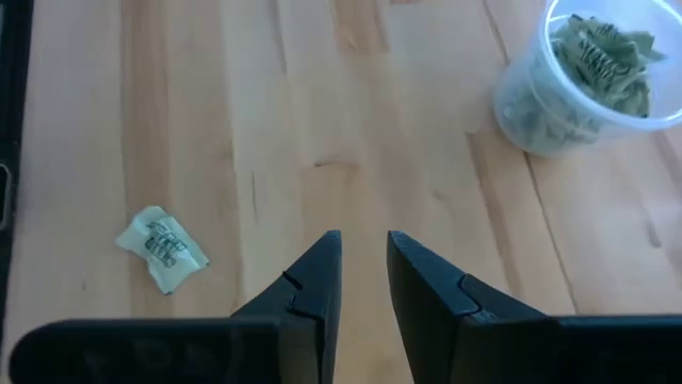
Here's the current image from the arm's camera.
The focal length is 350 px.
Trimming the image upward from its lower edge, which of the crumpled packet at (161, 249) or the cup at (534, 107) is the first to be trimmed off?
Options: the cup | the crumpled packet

the crumpled packet

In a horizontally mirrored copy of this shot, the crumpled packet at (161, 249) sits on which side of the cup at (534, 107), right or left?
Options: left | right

right

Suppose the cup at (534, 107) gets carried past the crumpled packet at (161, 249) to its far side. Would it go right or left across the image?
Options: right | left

left

